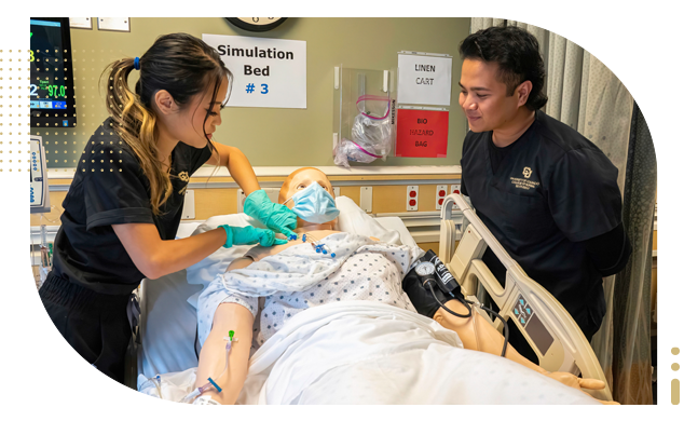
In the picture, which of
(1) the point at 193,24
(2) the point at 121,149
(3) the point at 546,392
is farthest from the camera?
(1) the point at 193,24

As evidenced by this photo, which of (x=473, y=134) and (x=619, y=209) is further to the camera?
(x=473, y=134)

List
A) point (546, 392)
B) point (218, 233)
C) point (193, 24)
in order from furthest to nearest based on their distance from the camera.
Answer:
point (193, 24) → point (218, 233) → point (546, 392)

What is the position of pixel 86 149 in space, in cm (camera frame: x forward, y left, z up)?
(102, 62, 15)

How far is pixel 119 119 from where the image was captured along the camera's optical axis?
1044mm

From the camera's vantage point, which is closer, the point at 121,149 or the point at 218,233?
the point at 121,149

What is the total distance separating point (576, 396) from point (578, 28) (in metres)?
1.32

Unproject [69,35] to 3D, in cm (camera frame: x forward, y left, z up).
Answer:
(171, 111, 72)

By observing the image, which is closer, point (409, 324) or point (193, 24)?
point (409, 324)

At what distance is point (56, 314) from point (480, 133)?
1509 millimetres

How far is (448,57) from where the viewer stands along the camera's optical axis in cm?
231

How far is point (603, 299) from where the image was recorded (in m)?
1.49

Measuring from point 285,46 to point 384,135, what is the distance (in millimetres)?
660

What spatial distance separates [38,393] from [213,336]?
1.57ft

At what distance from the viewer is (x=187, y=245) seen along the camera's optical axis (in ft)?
3.70

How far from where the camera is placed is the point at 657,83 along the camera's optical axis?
1.42 meters

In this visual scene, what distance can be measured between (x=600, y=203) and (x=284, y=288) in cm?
98

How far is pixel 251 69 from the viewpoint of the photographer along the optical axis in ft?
6.64

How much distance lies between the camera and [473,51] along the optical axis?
4.44 feet

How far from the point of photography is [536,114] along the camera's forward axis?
143cm

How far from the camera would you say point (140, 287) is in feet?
4.96

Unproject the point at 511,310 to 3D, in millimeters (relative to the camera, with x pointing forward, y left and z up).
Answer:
(1299, -524, -308)

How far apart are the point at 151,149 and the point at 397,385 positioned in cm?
83
